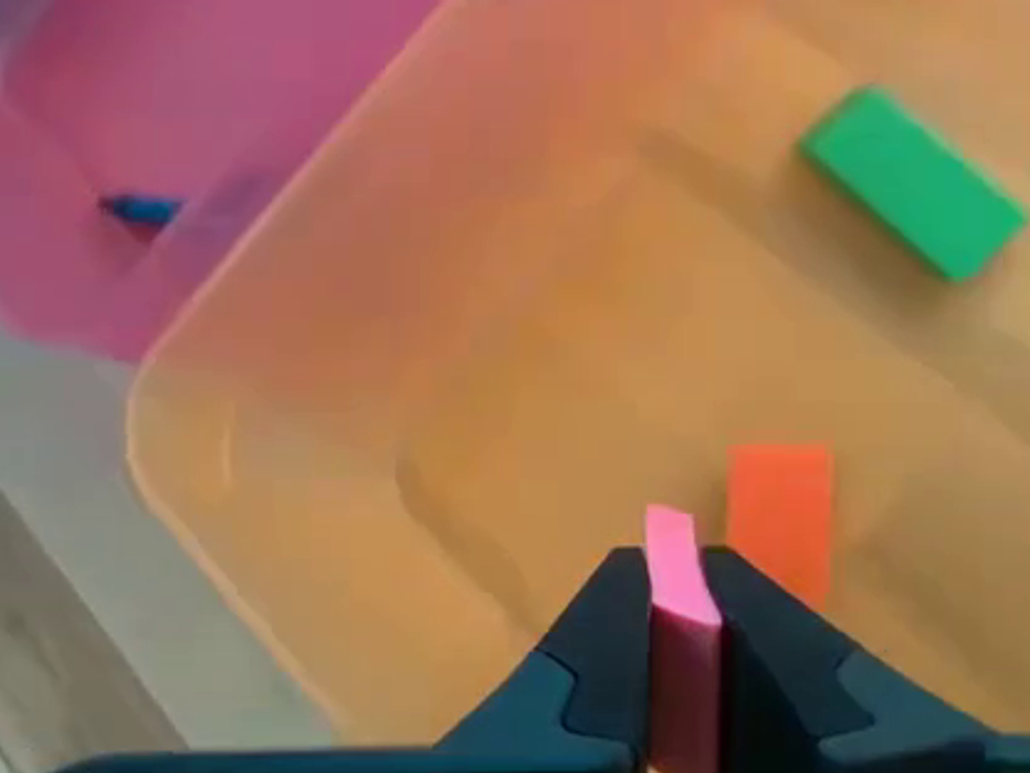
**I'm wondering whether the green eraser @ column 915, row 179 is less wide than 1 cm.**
Nope.

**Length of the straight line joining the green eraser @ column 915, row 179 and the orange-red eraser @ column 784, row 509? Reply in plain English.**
About 7.4 cm apart.

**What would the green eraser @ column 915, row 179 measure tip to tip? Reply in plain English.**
It comes to about 4.7 cm.

